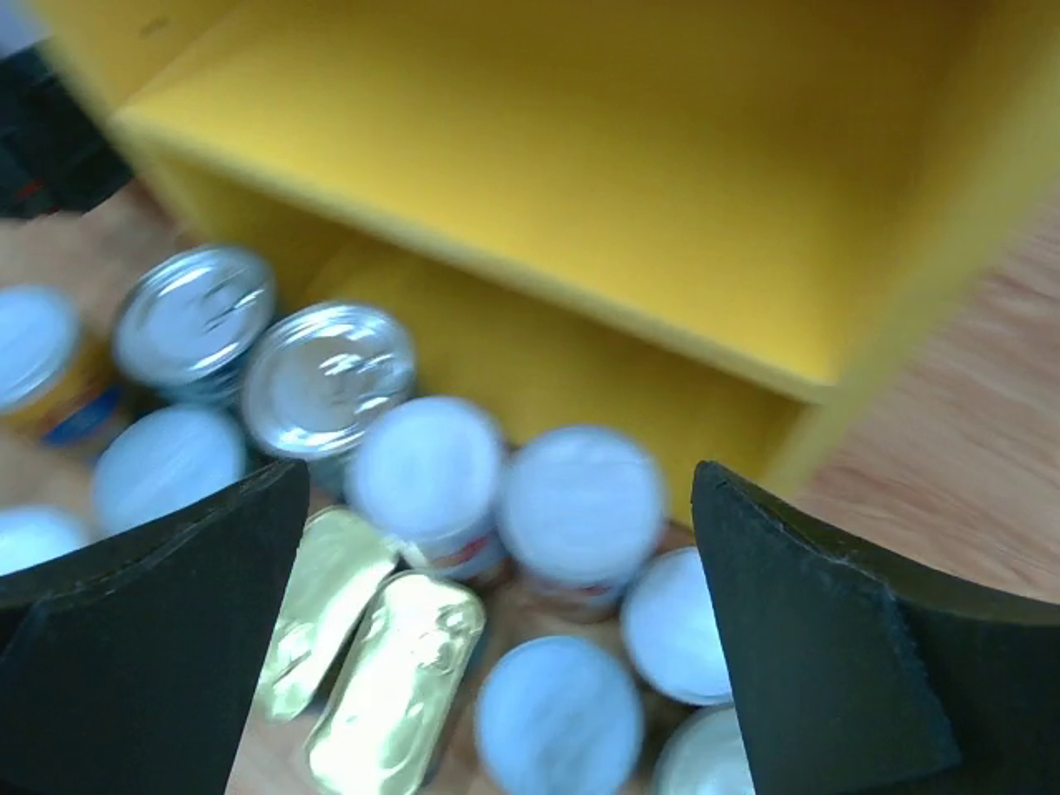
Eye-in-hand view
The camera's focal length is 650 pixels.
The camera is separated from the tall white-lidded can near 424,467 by 10.7 inches.
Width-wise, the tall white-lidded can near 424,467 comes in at 2.5 inches.
